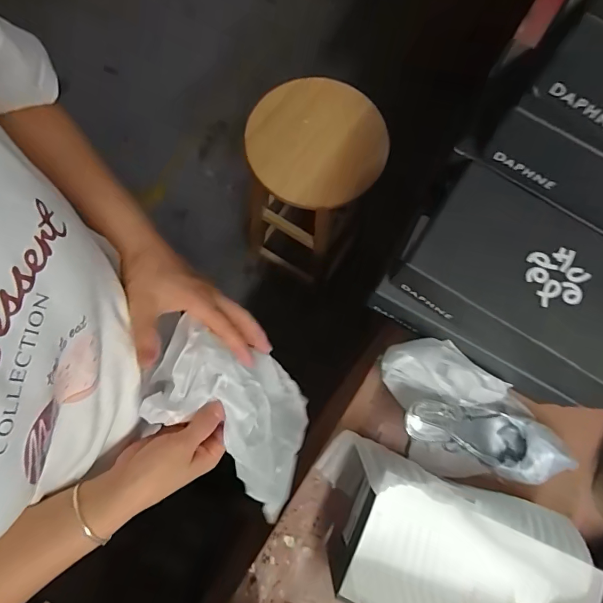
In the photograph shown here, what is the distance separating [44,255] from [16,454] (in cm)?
11.8

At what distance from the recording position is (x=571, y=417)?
641mm

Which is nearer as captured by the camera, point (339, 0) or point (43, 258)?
point (43, 258)

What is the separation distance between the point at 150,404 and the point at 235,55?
186.4 centimetres

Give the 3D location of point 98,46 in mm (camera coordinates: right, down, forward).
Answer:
(-879, -1108, 1832)

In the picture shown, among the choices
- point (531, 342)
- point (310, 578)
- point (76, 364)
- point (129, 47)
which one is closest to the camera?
point (76, 364)

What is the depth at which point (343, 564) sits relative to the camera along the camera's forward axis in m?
0.527

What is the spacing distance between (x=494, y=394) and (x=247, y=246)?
0.918 m

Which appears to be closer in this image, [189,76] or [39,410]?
[39,410]

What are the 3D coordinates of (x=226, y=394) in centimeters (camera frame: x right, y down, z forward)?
(-7.6, 9.4, 42.7)

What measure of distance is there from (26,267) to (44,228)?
0.027 m

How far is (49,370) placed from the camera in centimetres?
26.8

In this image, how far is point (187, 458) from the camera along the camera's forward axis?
38.4cm

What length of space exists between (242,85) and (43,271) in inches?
75.04

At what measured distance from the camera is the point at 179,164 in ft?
4.770

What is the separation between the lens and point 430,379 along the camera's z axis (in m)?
0.565

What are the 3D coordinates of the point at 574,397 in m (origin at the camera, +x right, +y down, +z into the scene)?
(0.339, 0.119, 0.523)

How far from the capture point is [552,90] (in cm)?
40.3

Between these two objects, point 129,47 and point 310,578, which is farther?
point 129,47

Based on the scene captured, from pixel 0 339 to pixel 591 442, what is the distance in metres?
0.750

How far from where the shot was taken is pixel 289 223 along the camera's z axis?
1.056 m

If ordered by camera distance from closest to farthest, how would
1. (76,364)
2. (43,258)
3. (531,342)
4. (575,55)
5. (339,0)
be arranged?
(43,258), (76,364), (575,55), (531,342), (339,0)

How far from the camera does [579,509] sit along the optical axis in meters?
0.614
